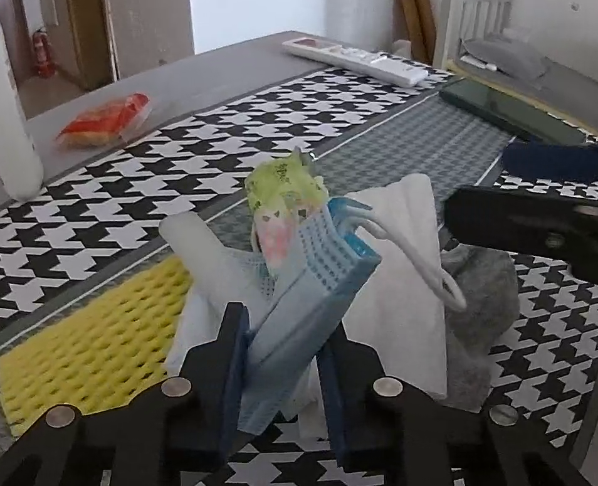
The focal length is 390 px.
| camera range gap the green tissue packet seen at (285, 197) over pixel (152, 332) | 3.4 centimetres |
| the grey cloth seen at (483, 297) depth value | 15.0 centimetres |
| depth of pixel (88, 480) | 5.5 centimetres |
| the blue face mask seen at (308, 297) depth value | 8.6 centimetres |
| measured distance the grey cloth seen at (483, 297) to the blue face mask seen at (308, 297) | 10.0 centimetres |
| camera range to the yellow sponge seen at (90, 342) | 14.2 centimetres |
